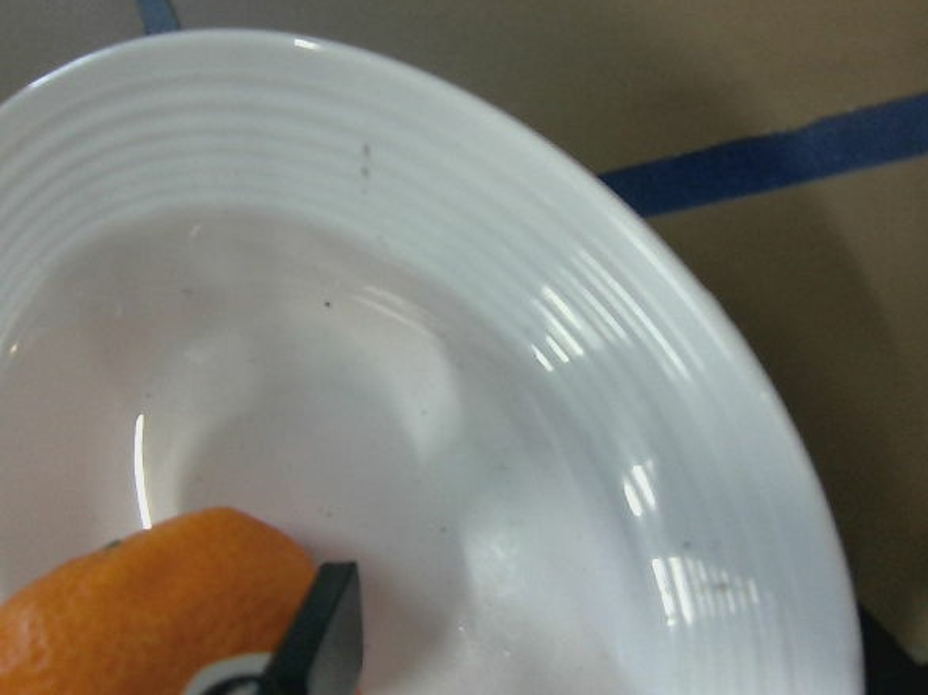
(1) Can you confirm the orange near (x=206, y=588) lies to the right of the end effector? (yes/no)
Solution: no
